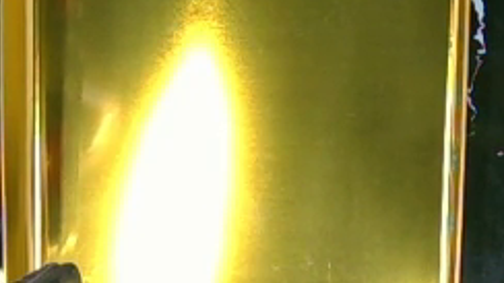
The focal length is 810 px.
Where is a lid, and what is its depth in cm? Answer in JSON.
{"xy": [234, 38], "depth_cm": 29.9}
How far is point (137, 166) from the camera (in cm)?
31.3
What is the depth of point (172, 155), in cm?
30.9
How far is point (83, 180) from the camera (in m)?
0.32
